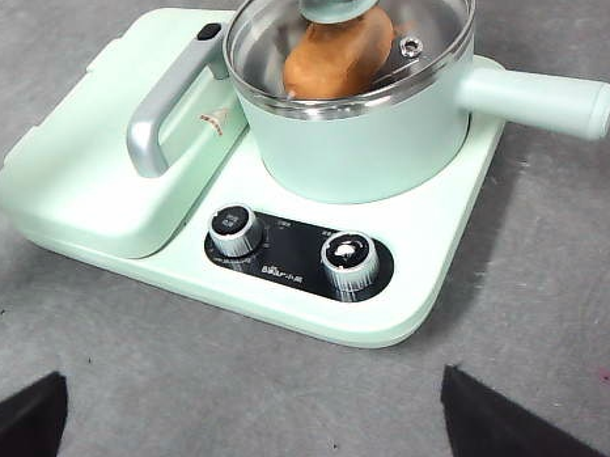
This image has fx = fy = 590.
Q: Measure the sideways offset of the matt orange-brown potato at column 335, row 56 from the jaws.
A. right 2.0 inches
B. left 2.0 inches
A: A
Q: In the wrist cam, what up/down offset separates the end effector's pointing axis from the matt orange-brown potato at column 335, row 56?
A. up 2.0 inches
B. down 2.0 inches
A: A
